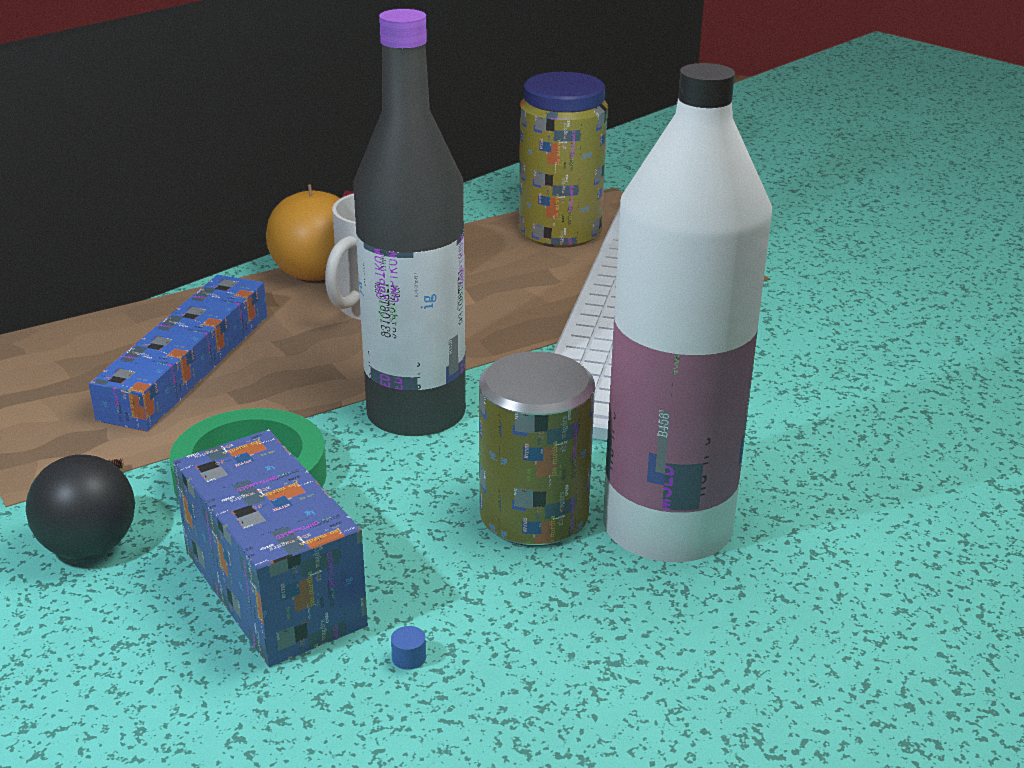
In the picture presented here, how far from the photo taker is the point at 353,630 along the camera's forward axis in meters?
0.791

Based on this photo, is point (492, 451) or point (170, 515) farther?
point (170, 515)

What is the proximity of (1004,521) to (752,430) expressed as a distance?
0.190 meters

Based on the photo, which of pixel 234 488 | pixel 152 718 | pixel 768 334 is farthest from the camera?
pixel 768 334

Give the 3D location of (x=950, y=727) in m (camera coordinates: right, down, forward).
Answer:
(0.244, 0.191, 0.730)

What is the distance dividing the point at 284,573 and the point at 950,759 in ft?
1.242

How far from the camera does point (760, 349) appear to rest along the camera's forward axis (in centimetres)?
109.2

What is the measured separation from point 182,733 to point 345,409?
0.337m

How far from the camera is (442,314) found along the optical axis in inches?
36.60

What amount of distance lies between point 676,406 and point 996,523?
0.263 meters

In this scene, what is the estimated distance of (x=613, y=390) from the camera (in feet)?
2.706

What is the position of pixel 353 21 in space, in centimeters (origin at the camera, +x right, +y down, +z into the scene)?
(-19.4, -44.3, 160.8)

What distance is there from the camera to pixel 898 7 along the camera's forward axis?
389.6cm

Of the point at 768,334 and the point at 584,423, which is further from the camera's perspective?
the point at 768,334

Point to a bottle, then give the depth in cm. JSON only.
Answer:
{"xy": [685, 329], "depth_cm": 76.3}

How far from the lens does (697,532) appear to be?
84.2 centimetres

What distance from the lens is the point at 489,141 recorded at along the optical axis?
6.104 ft

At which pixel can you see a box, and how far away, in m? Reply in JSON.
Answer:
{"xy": [272, 545], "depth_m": 0.744}

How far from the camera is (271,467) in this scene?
810 mm
